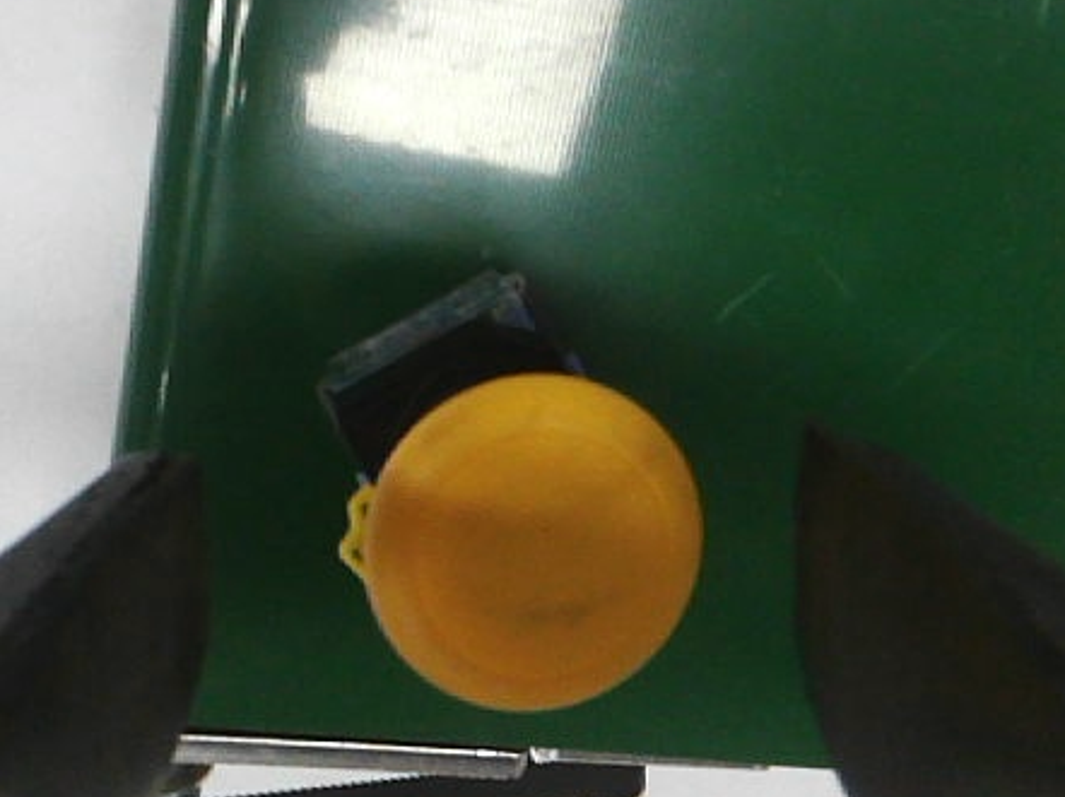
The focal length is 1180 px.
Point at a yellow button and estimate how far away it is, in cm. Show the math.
Location: (526, 535)
Opposite edges: (409, 664), (654, 419)
Size in pixels = sqrt((654 - 409)^2 + (664 - 419)^2) = 346 px
Physical size ≈ 4.2 cm
Distance from the camera = focal length * physical size / size in pixels = 1180 * 4.2 / 346 = 14.3 cm
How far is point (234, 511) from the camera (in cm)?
19.9
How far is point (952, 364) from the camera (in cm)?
21.9
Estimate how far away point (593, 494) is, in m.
0.142
